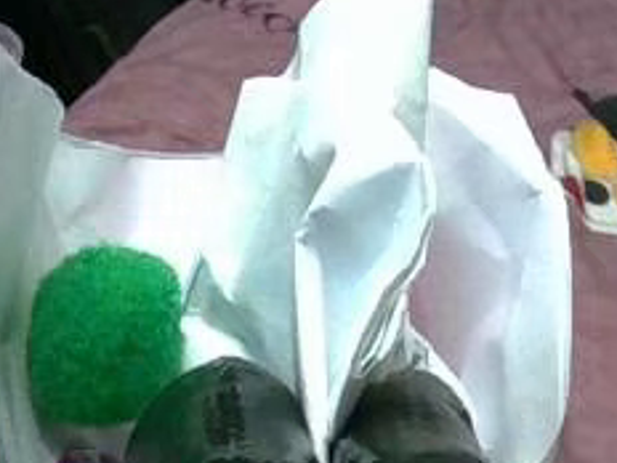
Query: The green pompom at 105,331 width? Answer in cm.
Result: Roughly 1.5 cm.
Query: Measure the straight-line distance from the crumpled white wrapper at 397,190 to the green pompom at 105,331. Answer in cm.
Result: Approximately 3.3 cm.
